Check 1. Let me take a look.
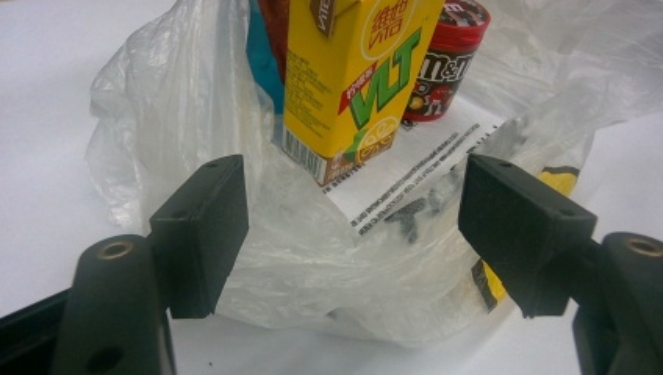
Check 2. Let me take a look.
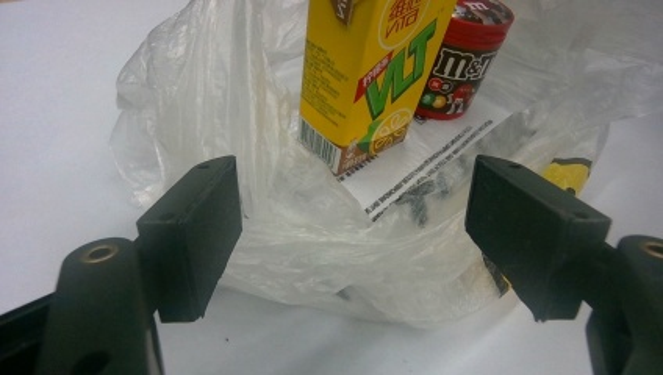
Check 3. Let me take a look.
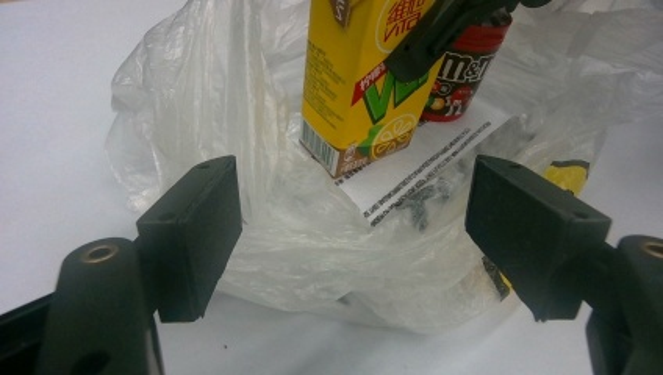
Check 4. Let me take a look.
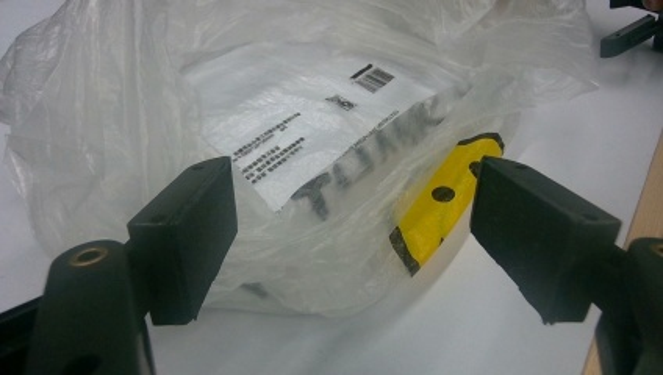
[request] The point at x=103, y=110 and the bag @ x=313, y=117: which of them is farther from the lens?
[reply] the bag @ x=313, y=117
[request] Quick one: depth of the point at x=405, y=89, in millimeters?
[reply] ~282 mm
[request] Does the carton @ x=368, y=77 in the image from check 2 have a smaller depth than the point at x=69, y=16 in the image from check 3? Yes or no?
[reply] yes
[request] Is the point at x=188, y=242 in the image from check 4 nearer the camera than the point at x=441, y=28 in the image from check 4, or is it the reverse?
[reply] the point at x=188, y=242 in the image from check 4
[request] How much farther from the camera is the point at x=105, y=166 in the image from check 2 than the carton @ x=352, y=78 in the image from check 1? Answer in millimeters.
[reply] 37 mm
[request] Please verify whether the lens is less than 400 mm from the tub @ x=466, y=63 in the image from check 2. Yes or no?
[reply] yes
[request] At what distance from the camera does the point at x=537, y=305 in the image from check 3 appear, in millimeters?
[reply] ~75 mm
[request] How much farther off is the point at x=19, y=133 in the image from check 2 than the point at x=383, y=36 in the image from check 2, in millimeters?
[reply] ~47 mm
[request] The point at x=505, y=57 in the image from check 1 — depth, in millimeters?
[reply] ~276 mm
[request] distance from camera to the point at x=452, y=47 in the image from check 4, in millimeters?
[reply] ~257 mm
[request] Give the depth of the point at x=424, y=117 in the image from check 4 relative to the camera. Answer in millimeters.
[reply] ~185 mm
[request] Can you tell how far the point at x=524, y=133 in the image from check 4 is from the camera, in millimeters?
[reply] ~263 mm
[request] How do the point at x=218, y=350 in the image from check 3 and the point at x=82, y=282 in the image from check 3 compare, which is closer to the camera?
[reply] the point at x=82, y=282 in the image from check 3
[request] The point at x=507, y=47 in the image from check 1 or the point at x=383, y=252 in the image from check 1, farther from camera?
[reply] the point at x=507, y=47 in the image from check 1
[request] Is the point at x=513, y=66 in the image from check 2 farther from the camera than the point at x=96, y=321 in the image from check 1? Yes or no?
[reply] yes
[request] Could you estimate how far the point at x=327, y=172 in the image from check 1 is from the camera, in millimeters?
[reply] ~194 mm
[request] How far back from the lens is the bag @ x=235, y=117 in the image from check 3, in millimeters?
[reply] ~151 mm
